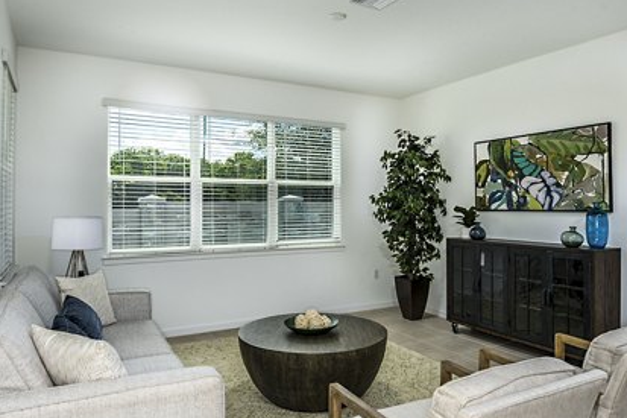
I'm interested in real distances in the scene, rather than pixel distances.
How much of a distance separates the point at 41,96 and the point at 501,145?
4464 millimetres

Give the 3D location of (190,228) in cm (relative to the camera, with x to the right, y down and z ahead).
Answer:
(-129, 20, 492)

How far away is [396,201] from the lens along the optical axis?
17.7 feet

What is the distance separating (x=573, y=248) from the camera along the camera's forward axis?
3.93 m

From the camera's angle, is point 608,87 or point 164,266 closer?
point 608,87

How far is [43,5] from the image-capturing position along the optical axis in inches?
131

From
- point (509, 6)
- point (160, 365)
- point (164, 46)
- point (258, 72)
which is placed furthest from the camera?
point (258, 72)

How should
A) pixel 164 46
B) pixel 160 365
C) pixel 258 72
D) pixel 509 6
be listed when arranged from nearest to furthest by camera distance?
pixel 160 365 → pixel 509 6 → pixel 164 46 → pixel 258 72

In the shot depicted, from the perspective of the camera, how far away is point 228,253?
506 cm

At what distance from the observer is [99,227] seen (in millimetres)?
3711

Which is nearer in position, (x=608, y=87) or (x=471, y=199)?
(x=608, y=87)

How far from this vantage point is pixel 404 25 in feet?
12.2

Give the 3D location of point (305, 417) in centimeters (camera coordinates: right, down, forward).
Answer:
(-5, 129, 296)

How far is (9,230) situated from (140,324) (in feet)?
4.28

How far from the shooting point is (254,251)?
205 inches

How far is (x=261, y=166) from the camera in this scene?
209 inches

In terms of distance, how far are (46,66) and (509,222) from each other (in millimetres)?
4707

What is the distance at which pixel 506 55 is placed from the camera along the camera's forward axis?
4517 millimetres

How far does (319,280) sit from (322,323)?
2465 millimetres

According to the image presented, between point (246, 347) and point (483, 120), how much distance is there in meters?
3.60

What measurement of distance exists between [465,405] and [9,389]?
1.56m

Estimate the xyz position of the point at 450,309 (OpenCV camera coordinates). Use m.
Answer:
(1.43, 1.05, 5.00)
